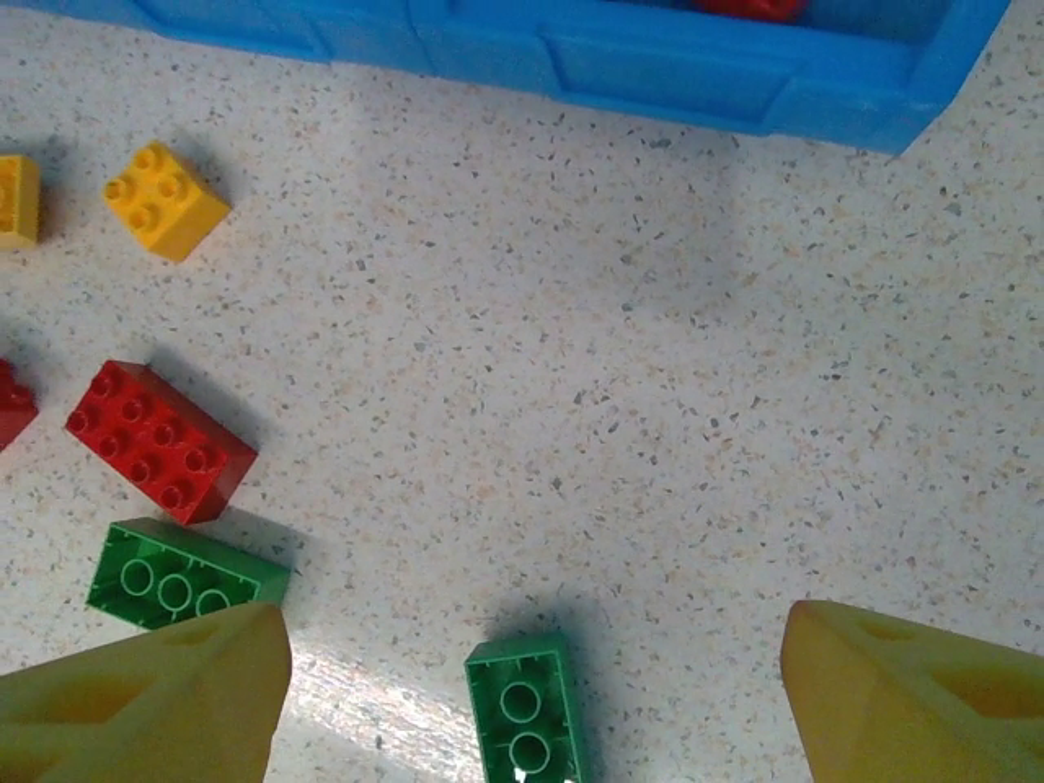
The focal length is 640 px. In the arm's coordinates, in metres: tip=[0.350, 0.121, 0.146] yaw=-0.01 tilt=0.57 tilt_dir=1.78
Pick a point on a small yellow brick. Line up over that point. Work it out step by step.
Small yellow brick: at (160, 199)
Spot straight below the gripper: (583, 533)
Gap right in the picture ≈ -0.156 m
Gap up in the picture ≈ 0.124 m
Picture right, in the arm's axes = (cos(yaw), sin(yaw)) = (cos(-0.01), sin(-0.01)) = (1.000, -0.010)
Picture up, in the arm's axes = (-sin(yaw), cos(yaw)) = (0.010, 1.000)
Move = gap right × picture right + gap up × picture up = -0.156 × (1.000, -0.010) + 0.124 × (0.010, 1.000) = (-0.155, 0.126) m
Goal = tip + move = (0.350, 0.121) + (-0.155, 0.126) = (0.195, 0.247) m
Distance to move = √((-0.155)² + 0.126²) = 0.200 m
Lined up to begin with (within 0.02 m)? 0.200 ≥ 0.02, so no
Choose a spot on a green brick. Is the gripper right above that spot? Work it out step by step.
Green brick: at (165, 575)
Spot straight below the gripper: (583, 533)
Gap right in the picture ≈ -0.152 m
Gap up in the picture ≈ -0.016 m
Picture right, in the arm's axes = (cos(yaw), sin(yaw)) = (cos(-0.01), sin(-0.01)) = (1.000, -0.010)
Picture up, in the arm's axes = (-sin(yaw), cos(yaw)) = (0.010, 1.000)
Move = gap right × picture right + gap up × picture up = -0.152 × (1.000, -0.010) + (-0.016) × (0.010, 1.000) = (-0.152, -0.014) m
Goal = tip + move = (0.350, 0.121) + (-0.152, -0.014) = (0.198, 0.107) m
Distance to move = √((-0.152)² + (-0.014)²) = 0.153 m
Lined up (within 0.02 m)? 0.153 ≥ 0.02, so no
